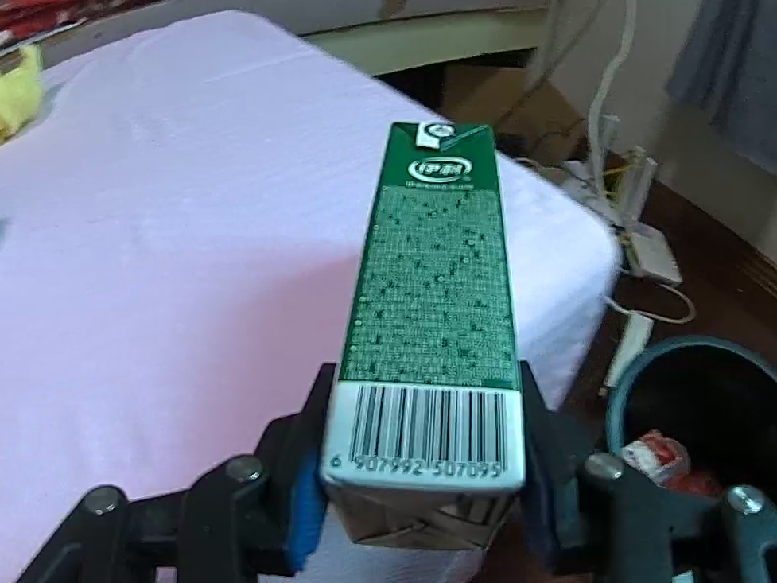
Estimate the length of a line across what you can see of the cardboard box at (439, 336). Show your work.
Actual size ≈ 3.5 cm
Edge pixels: (347, 332), (514, 340)
Size in the image = √((514 - 347)² + (340 - 332)²) = 167 px
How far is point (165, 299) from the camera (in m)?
0.18
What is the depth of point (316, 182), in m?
0.25
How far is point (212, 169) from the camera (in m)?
0.26
